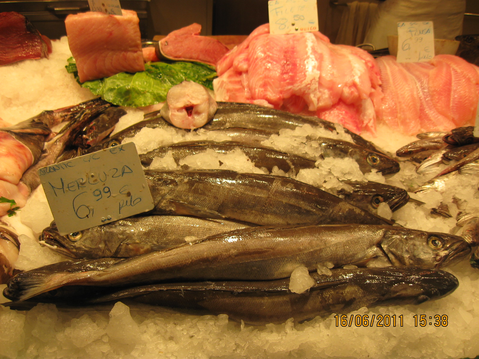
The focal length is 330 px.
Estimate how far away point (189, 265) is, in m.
0.313
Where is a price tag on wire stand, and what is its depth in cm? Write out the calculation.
Location: (95, 188)
Endpoints: (48, 200), (143, 176)
Span in pixels = √((143 − 48)² + (200 − 176)²) = 98 px
Real span ≈ 9.7 cm
Distance = focal length × real span / span in pixels = 330 × 9.7 / 98 = 32.7 cm
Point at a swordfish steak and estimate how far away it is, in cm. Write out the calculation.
Location: (105, 44)
Endpoints: (66, 34), (142, 52)
Span in pixels = √((142 − 66)² + (52 − 34)²) = 78 px
Real span ≈ 15.4 cm
Distance = focal length × real span / span in pixels = 330 × 15.4 / 78 = 65.2 cm
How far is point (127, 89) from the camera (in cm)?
64.7
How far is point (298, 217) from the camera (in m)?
0.365
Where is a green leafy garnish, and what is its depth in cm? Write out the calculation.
Location: (145, 82)
Endpoints: (82, 86), (214, 74)
Span in pixels = √((214 − 82)² + (86 − 74)²) = 133 px
Real span ≈ 27.4 cm
Distance = focal length × real span / span in pixels = 330 × 27.4 / 133 = 68.0 cm
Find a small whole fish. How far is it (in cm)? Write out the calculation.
Location: (252, 258)
Endpoints: (10, 281), (459, 238)
Span in pixels = √((459 − 10)² + (281 − 238)²) = 451 px
Real span ≈ 44.6 cm
Distance = focal length × real span / span in pixels = 330 × 44.6 / 451 = 32.6 cm
